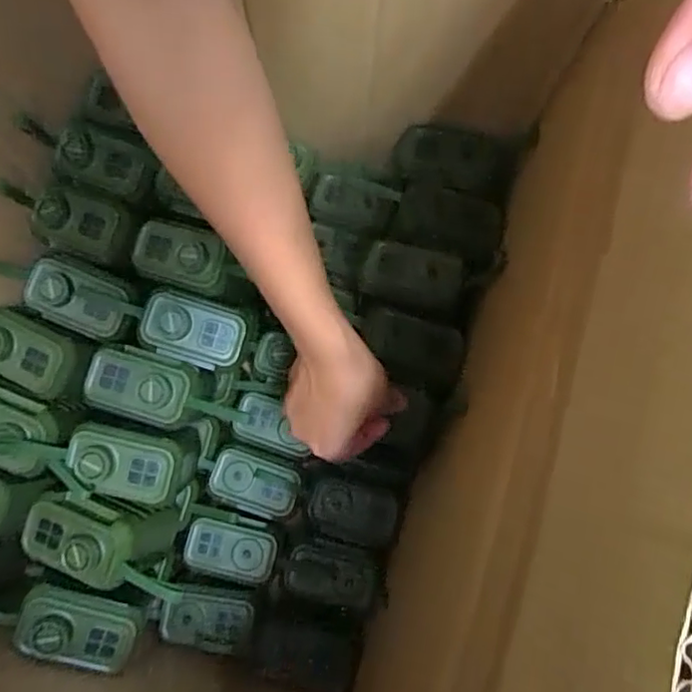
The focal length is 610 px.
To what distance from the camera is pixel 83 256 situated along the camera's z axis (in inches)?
20.32

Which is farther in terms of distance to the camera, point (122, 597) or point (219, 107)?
point (122, 597)

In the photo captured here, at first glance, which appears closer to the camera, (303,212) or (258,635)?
(303,212)

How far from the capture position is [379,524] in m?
0.546

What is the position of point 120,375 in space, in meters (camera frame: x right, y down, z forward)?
(-0.179, 0.023, 0.487)

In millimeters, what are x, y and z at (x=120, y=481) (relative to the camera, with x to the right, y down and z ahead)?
(-171, 102, 465)

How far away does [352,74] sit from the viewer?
1.681 feet

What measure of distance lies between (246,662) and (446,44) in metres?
0.520

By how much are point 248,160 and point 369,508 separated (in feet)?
1.170

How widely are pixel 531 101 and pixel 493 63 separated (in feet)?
0.142

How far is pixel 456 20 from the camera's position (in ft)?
1.392

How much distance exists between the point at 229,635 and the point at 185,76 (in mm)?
459

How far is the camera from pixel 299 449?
22.48 inches

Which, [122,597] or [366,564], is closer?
[122,597]

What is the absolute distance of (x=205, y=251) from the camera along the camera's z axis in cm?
49.6

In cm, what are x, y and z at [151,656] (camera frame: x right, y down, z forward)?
(-16.4, 26.1, 51.7)

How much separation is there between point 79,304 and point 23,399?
8.6cm

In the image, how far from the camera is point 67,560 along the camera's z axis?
1.450ft

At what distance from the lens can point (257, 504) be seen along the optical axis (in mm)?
564

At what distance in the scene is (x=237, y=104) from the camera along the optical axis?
11.01 inches

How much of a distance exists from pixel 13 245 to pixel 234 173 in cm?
31.9

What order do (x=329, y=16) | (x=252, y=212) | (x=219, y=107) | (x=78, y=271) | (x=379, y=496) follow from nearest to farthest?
1. (x=219, y=107)
2. (x=252, y=212)
3. (x=329, y=16)
4. (x=78, y=271)
5. (x=379, y=496)

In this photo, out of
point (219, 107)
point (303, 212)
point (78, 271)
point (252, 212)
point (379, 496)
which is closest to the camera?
point (219, 107)
